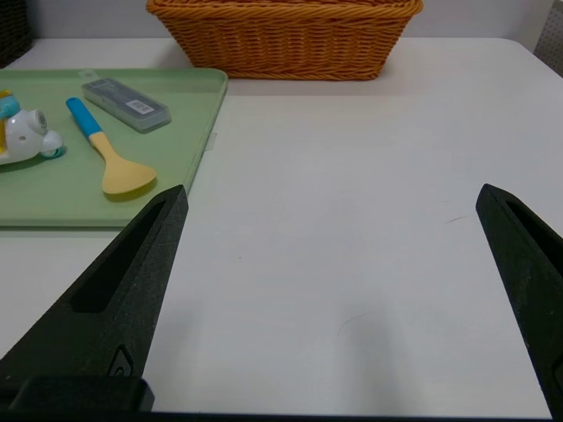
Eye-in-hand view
Of pixel (305,180) and pixel (414,383), the camera is farther from pixel (305,180).
For pixel (385,107) versus pixel (85,339), the deeper object is pixel (385,107).
In camera coordinates, pixel (254,375) has a depth of 19.1 centimeters.
Between pixel (498,337) and pixel (397,119), the nearer to the camera turns out to be pixel (498,337).
The estimated distance from pixel (85,339) to pixel (397,119) is 36.6 centimeters.
